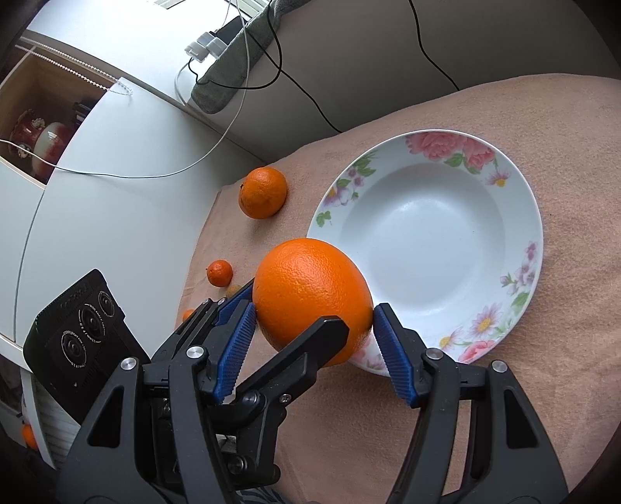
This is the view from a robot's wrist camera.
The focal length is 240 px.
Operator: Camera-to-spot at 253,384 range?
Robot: Its depth is about 80 mm.
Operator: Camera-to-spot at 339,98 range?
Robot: Its depth is about 366 mm.
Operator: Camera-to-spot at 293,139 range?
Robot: Its depth is about 506 mm.
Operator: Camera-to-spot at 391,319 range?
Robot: Its depth is about 98 mm.
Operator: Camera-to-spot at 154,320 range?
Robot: Its depth is about 394 mm.
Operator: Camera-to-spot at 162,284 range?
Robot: Its depth is about 418 mm.
